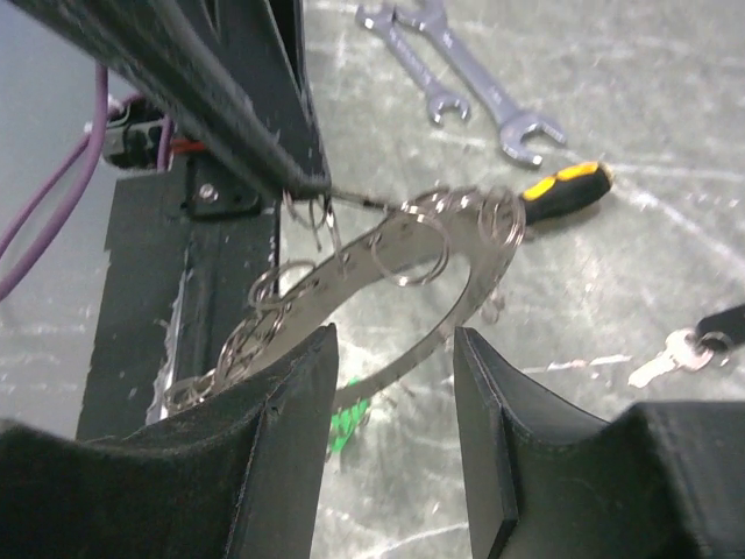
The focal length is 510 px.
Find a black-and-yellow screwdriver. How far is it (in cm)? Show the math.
Pixel: (565, 192)
Edge pixels: (559, 171), (575, 213)
Size in the image = √((575 − 559)² + (213 − 171)²) = 45 px
Real size ≈ 3.0 cm
Distance = focal length × real size / size in the image = 510 × 3.0 / 45 = 34.0 cm
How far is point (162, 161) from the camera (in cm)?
39.0
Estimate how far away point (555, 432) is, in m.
0.071
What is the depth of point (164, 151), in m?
0.391
